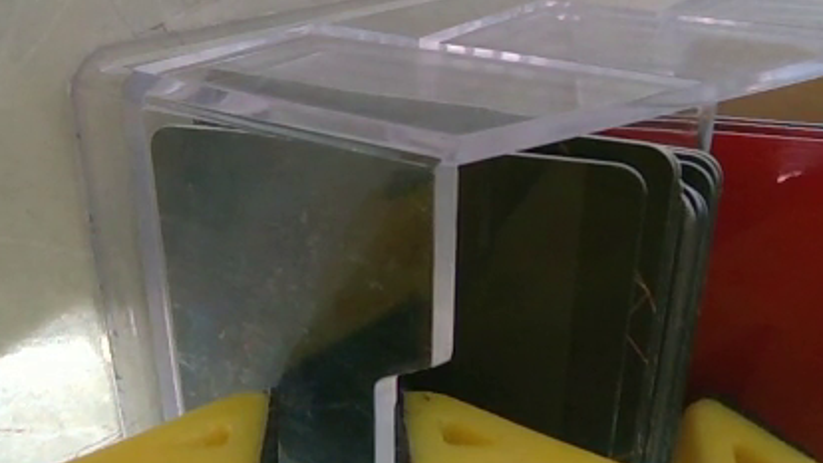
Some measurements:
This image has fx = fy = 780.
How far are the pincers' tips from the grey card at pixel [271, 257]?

approx. 2.3 centimeters

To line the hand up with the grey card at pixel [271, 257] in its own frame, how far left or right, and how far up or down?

left by 0.7 centimeters and up by 2.0 centimeters

